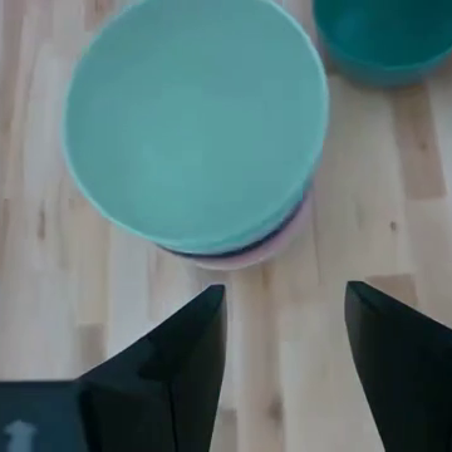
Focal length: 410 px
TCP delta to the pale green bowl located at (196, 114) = 42 mm left / 36 mm up / 169 mm forward
